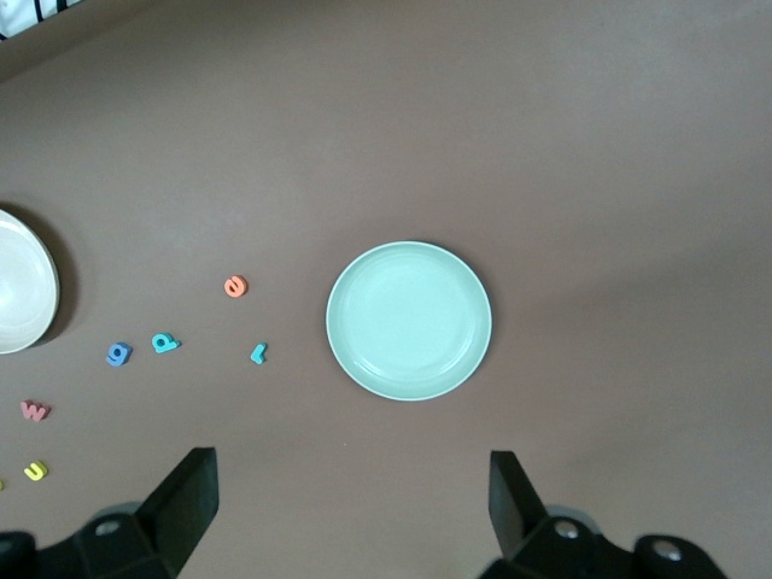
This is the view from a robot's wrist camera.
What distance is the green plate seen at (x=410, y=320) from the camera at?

58.4 cm or so.

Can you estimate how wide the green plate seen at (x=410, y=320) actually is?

About 20.0 cm.

